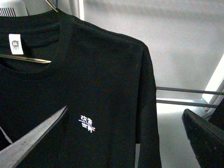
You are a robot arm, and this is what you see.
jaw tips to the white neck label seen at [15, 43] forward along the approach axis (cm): 17
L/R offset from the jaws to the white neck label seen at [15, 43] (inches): 7 to the left
